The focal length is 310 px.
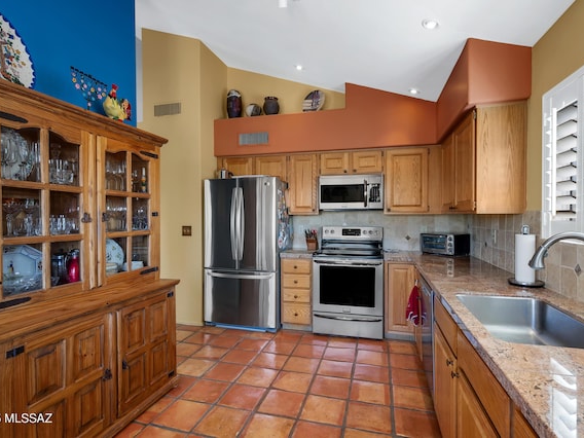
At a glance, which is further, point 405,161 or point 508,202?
point 405,161

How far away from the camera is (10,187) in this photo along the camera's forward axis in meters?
1.46

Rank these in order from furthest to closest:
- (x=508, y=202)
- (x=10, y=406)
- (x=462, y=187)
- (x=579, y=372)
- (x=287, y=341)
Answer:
1. (x=287, y=341)
2. (x=462, y=187)
3. (x=508, y=202)
4. (x=10, y=406)
5. (x=579, y=372)

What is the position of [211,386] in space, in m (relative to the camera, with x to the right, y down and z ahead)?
(-0.63, 1.31, 2.40)

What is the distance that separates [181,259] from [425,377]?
9.33 ft

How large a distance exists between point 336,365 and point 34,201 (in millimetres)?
2493

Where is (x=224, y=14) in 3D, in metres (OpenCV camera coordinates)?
(-0.61, -1.86, 2.79)

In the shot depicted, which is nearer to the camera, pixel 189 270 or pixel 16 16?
pixel 16 16

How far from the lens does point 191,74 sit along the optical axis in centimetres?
359

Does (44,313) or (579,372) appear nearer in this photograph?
(579,372)

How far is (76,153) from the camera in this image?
1726mm

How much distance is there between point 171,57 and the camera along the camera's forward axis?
3646 mm

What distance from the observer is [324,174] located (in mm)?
3702

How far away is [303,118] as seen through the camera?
366 cm

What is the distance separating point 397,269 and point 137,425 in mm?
2558

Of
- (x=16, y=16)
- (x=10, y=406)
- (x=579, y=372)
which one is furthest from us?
(x=16, y=16)

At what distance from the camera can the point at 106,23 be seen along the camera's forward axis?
2.22 metres

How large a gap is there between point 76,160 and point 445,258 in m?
3.18

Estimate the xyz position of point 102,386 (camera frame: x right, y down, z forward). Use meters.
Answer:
(-1.08, 0.96, 1.75)

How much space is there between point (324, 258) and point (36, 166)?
255 centimetres

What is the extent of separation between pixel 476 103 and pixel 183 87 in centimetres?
308

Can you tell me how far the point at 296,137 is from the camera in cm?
368

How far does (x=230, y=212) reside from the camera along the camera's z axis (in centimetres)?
352
